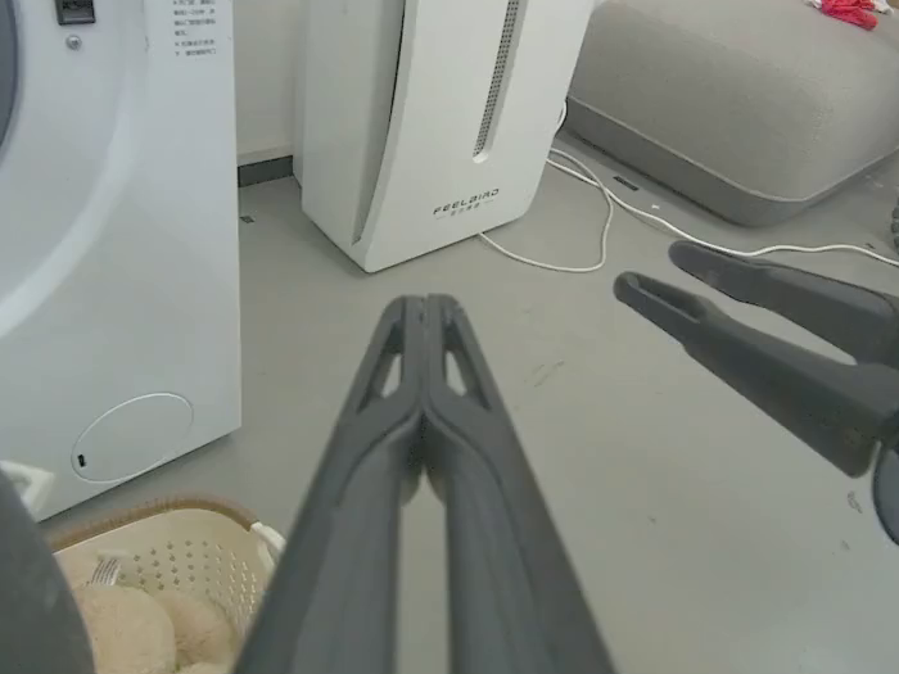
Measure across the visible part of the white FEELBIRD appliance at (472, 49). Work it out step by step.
Real span: about 39.5 cm
Endpoints: (305, 37), (576, 57)
Span in the image = sqrt((576 - 305)^2 + (57 - 37)^2) = 272 px
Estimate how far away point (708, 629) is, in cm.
62.9
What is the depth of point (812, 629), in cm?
64.4
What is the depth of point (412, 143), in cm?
85.8
